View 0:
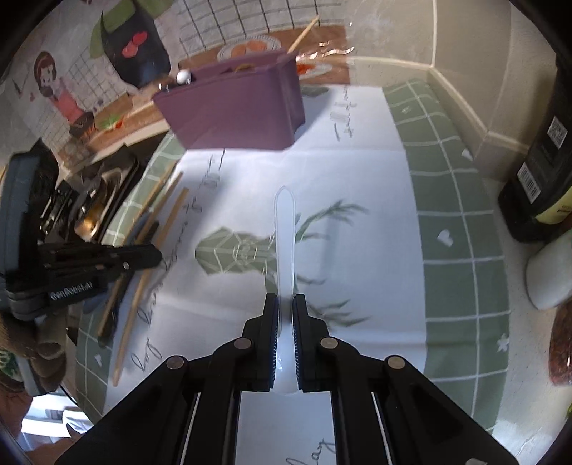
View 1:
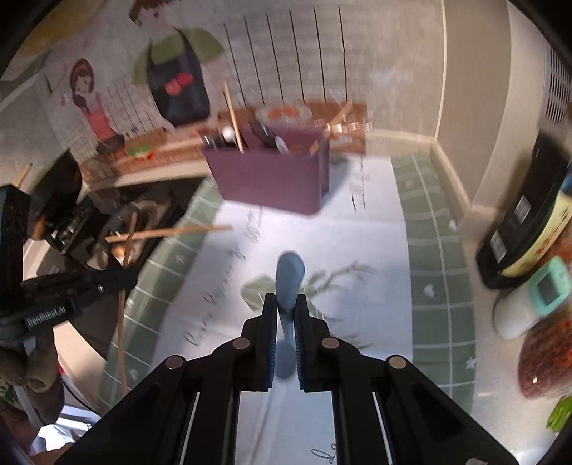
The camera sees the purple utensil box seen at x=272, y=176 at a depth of 29 cm.
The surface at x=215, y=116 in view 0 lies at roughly 22 cm from the camera.
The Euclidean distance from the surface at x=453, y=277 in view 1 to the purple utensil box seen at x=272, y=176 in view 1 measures 27 cm.
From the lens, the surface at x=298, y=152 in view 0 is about 23 cm away.
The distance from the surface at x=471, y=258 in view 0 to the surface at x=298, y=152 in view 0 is 21 cm.
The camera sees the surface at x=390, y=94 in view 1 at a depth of 30 cm.
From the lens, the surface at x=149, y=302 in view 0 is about 19 cm away.
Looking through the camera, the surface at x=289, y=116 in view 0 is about 21 cm away.
